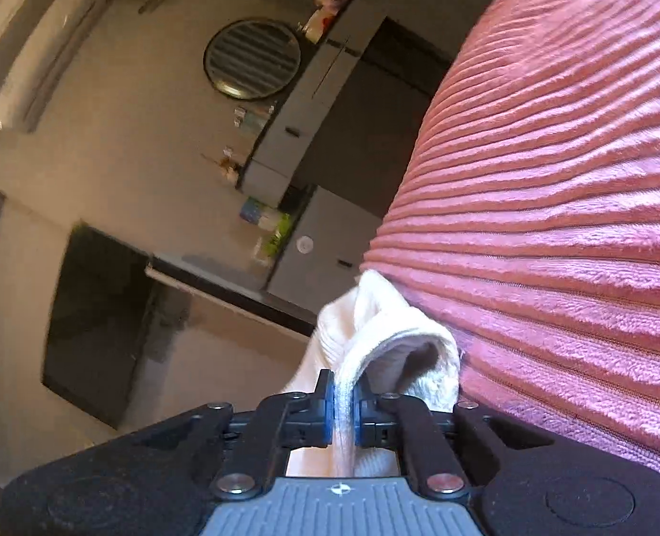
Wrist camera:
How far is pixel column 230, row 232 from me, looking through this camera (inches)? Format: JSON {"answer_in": 63.9}
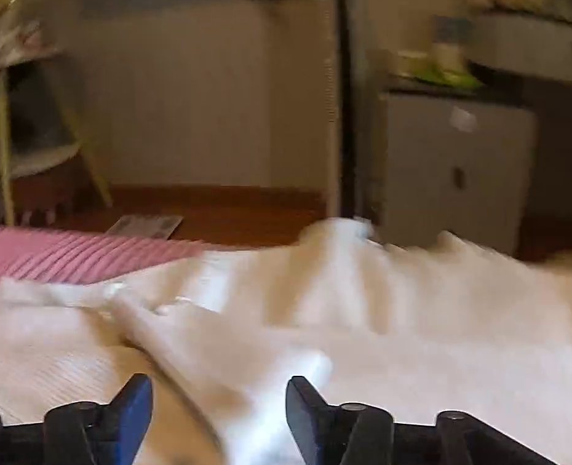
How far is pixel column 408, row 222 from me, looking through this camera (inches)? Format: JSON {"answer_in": 52.2}
